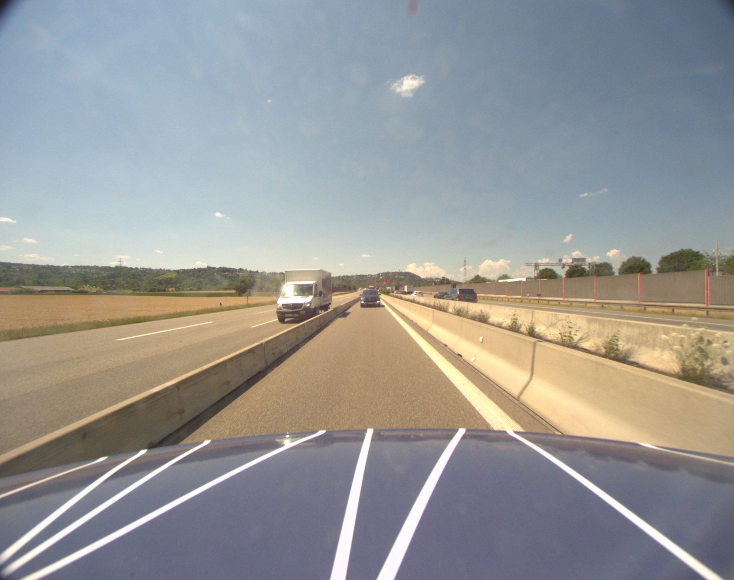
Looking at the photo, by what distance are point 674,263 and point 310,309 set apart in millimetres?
100649

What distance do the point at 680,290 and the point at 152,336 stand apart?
4247 centimetres

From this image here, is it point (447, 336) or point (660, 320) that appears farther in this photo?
point (660, 320)

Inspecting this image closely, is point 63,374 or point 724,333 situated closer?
point 63,374

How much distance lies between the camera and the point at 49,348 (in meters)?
9.73

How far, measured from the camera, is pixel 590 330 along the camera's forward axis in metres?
6.34

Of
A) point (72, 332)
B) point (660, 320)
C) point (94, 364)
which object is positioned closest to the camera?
point (94, 364)

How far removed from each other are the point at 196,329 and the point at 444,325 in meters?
12.7

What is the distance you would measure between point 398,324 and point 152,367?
30.4ft

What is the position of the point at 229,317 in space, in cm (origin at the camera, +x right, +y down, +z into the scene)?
(-1003, 204, 1988)

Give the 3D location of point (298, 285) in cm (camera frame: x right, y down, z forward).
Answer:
(-392, -25, 1558)

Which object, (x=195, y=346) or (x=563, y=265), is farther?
(x=563, y=265)

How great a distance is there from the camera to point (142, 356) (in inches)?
317

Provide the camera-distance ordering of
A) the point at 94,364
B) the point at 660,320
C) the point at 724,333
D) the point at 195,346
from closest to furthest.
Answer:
the point at 94,364, the point at 195,346, the point at 724,333, the point at 660,320

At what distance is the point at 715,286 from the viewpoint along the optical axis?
23.4 meters

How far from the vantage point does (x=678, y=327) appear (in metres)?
12.4

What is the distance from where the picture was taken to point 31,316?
3499 cm

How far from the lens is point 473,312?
13730 millimetres

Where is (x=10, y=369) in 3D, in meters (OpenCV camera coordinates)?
(-9.02, 2.02, 6.96)

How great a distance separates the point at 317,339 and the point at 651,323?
1708cm

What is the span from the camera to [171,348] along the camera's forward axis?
9.08m

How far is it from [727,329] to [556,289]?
34401mm

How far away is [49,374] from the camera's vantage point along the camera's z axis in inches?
252
